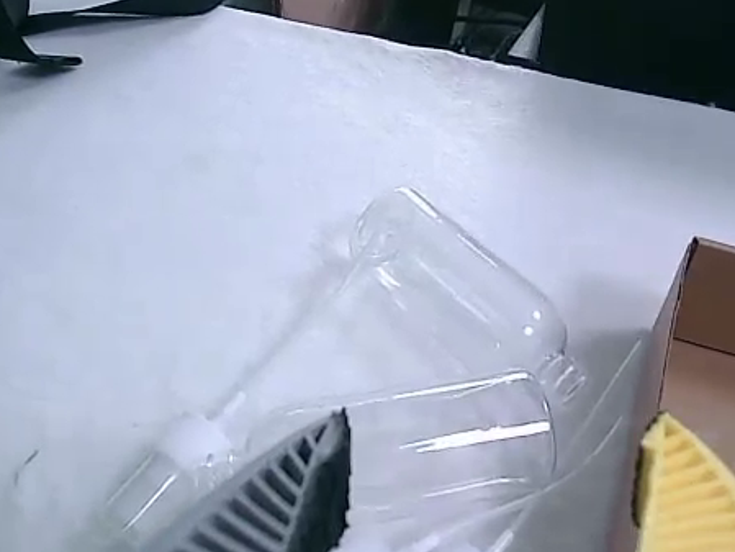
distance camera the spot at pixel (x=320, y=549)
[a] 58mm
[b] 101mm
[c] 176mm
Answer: [b] 101mm
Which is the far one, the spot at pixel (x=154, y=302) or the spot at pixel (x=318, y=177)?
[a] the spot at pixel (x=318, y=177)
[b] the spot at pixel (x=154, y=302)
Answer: [a] the spot at pixel (x=318, y=177)
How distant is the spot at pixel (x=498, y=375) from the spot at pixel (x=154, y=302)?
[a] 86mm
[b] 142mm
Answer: [b] 142mm
